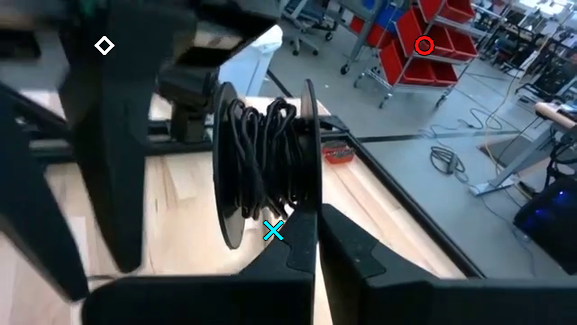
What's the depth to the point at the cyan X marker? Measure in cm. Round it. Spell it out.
forty-three centimetres
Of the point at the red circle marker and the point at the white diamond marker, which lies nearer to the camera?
the point at the white diamond marker
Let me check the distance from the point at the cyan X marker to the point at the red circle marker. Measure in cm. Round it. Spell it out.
two hundred ninety-three centimetres
